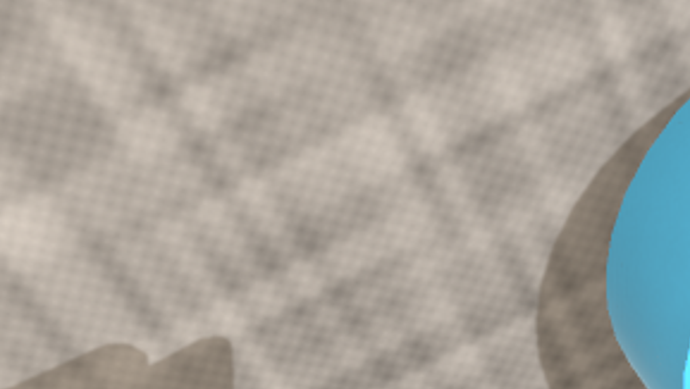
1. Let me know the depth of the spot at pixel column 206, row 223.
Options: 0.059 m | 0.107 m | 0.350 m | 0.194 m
0.107 m
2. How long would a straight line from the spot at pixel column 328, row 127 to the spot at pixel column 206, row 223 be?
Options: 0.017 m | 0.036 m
0.017 m
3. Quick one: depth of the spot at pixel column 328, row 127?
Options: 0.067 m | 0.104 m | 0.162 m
0.104 m
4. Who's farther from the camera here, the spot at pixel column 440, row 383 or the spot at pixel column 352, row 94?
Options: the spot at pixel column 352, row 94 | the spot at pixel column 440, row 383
the spot at pixel column 440, row 383
